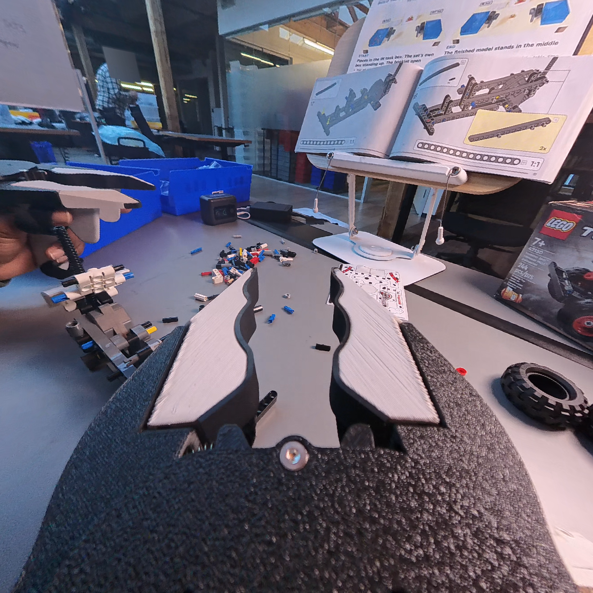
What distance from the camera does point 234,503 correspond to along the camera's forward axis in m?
0.045

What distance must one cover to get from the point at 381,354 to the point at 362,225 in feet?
10.265

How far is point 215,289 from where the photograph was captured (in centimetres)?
35.2

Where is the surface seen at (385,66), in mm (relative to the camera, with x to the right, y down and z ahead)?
(132, -342, 370)

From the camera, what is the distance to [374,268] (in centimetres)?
43.4

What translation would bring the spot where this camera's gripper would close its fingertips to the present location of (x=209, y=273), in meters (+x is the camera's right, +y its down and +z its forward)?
(-0.134, -0.021, 0.230)

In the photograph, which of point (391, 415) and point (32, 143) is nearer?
point (391, 415)

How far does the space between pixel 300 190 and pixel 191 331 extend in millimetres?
4963

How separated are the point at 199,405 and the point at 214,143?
372.2cm

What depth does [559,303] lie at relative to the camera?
309 millimetres

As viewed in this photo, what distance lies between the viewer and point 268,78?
4601 millimetres

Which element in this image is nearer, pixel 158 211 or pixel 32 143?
pixel 158 211

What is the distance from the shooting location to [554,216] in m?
0.306

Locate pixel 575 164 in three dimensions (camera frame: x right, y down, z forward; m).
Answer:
(1.626, -0.770, 1.451)

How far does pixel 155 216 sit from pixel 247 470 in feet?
2.158

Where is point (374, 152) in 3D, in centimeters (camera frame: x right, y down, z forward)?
(11.8, -21.7, 37.5)

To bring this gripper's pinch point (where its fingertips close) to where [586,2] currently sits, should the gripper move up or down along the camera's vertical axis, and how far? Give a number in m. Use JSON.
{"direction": "up", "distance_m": 0.303}

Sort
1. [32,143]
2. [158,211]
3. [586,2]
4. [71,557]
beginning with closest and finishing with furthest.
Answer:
[71,557], [586,2], [158,211], [32,143]

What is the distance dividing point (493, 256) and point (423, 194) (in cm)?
149.3

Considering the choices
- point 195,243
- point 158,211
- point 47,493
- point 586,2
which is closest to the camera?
point 47,493

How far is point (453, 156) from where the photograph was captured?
32.4 cm

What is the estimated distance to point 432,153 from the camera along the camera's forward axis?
13.06 inches

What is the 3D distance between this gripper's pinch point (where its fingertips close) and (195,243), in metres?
0.397

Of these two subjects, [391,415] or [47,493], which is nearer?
[391,415]

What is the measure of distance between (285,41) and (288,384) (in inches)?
249.39

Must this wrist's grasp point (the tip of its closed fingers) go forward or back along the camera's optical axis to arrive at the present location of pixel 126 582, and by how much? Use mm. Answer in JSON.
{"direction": "back", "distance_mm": 115}

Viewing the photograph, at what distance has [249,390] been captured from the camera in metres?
0.071
